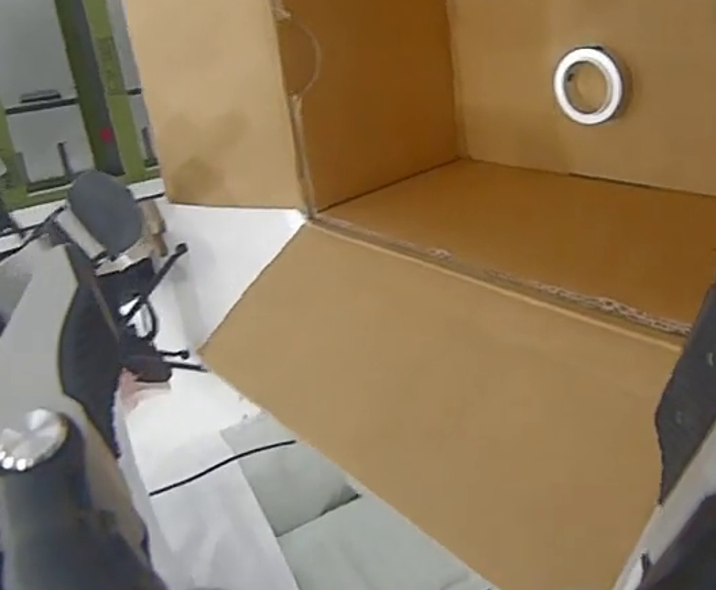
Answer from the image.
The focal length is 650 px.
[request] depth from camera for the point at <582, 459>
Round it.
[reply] 26cm
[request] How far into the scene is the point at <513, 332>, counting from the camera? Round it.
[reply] 32cm
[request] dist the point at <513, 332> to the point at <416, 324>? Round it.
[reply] 6cm
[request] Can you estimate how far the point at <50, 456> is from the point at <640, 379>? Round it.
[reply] 24cm
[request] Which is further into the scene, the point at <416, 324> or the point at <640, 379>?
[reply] the point at <416, 324>
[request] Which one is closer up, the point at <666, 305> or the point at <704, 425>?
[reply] the point at <704, 425>
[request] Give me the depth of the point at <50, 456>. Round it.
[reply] 8cm
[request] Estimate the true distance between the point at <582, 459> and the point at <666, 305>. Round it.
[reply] 8cm
